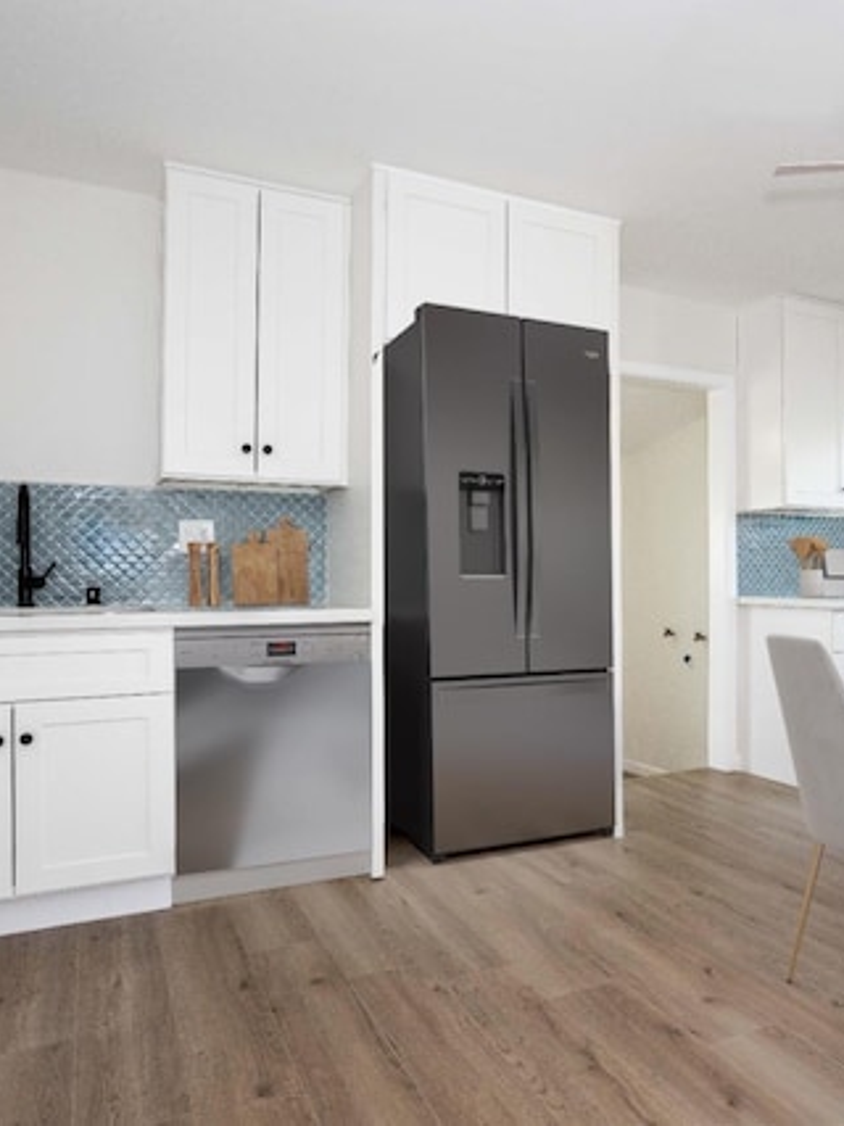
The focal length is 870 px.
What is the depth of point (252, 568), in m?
3.410
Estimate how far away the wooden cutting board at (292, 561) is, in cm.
348.8
